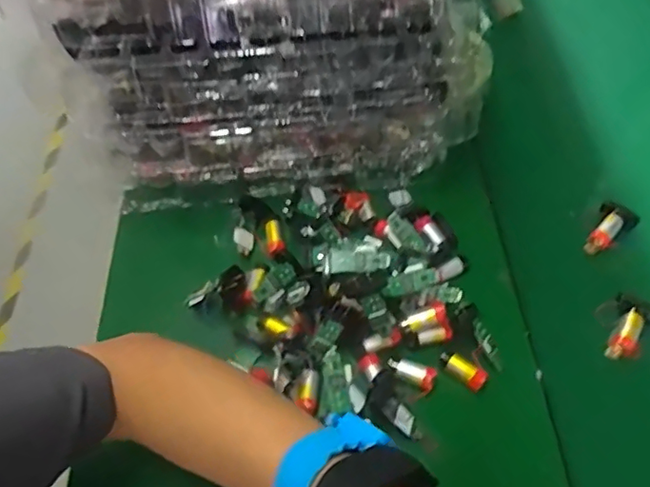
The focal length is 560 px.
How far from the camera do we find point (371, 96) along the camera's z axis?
433 mm

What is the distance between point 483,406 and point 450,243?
134mm

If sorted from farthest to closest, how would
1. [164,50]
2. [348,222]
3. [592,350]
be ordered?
[592,350] > [348,222] > [164,50]

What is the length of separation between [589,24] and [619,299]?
653mm

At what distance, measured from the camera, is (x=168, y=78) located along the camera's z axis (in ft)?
1.365

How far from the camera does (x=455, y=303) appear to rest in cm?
42.7

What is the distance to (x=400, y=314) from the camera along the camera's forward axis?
43.6 centimetres

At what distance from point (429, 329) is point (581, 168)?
424 mm

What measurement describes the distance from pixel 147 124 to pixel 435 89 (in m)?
0.223

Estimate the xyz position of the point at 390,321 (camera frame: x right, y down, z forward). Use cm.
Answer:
(4.7, 5.7, 40.2)

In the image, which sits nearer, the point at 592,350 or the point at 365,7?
the point at 365,7

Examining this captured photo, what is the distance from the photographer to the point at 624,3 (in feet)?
2.882

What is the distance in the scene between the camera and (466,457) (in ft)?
1.373

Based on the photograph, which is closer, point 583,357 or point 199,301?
point 199,301

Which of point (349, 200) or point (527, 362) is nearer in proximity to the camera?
point (527, 362)

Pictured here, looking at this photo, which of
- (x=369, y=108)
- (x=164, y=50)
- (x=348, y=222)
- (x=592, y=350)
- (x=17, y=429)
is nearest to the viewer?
(x=17, y=429)

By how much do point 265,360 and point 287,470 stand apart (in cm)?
19.7

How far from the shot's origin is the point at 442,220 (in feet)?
1.596

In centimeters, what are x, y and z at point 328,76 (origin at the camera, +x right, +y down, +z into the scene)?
(0.3, -12.7, 42.3)

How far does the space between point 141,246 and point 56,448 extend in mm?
289

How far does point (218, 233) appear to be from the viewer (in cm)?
54.2

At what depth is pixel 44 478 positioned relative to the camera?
11.39 inches

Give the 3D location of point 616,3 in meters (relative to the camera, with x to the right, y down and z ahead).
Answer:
(0.467, -0.385, 0.886)
